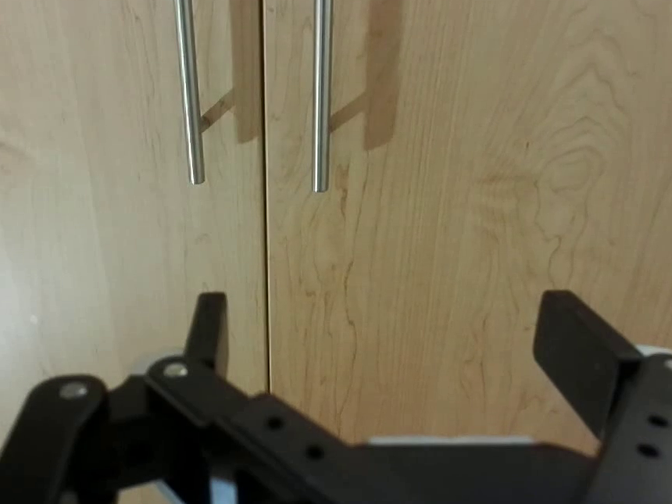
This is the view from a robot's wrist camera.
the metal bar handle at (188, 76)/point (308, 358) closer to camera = The metal bar handle at (188, 76)
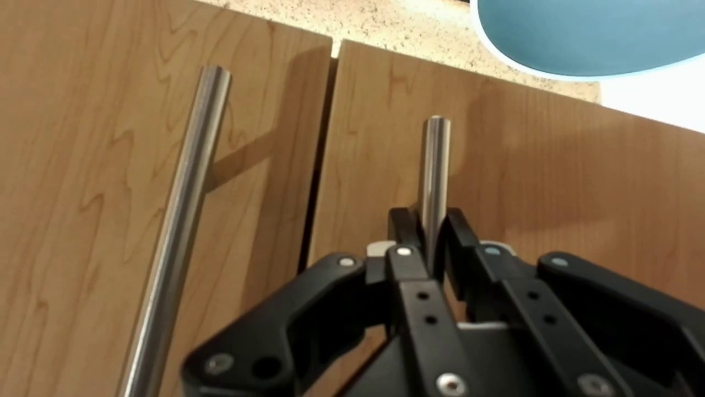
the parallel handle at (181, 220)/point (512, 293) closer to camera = Point (512, 293)
